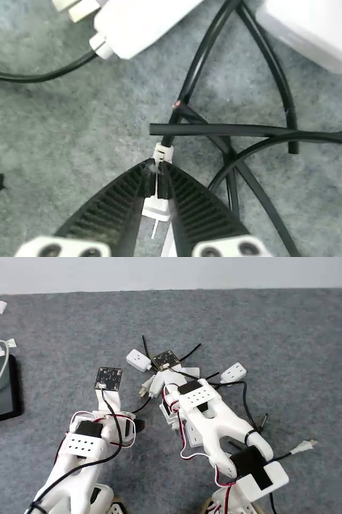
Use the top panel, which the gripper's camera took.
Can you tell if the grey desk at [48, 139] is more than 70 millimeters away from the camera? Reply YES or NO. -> YES.
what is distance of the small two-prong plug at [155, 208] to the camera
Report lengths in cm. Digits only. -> 12.7
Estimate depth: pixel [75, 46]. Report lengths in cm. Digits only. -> 13.5
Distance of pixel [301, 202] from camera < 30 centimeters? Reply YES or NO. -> YES.
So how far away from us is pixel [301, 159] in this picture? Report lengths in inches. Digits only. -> 5.7
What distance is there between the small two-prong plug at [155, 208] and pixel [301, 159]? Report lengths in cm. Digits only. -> 9.0
